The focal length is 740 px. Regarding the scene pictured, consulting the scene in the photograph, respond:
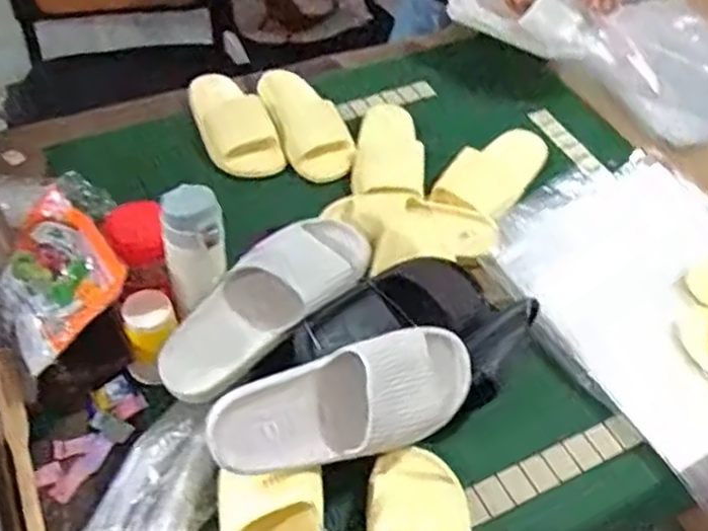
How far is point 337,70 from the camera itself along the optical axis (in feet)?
4.34

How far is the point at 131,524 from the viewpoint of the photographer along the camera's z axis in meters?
0.71

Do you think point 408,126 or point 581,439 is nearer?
point 581,439

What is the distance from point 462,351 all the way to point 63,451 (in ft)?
1.46

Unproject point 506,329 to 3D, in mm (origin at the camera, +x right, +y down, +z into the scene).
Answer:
(171, 72, 828)

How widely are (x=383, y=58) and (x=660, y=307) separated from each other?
0.69 metres

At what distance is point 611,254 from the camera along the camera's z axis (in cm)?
102.1

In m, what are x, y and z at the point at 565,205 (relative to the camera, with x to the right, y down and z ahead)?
(0.315, -0.090, 1.102)

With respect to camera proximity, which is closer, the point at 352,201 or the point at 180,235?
the point at 180,235

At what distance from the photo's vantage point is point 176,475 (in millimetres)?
744

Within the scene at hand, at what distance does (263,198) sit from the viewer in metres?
1.12

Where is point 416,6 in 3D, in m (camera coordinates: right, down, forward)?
(0.124, -0.512, 1.458)

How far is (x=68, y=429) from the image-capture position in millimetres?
806

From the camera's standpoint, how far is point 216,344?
0.79 metres

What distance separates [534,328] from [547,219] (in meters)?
0.25

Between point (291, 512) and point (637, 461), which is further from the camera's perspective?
point (637, 461)

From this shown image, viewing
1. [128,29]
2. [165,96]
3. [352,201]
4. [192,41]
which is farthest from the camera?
[128,29]

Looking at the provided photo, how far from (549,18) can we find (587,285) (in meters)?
0.49

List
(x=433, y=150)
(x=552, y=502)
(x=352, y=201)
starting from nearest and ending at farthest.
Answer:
(x=552, y=502), (x=352, y=201), (x=433, y=150)

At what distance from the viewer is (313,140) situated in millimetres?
1118

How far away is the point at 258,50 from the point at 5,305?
1.18 metres

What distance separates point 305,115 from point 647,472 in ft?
2.25

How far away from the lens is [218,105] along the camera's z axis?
1.18 metres
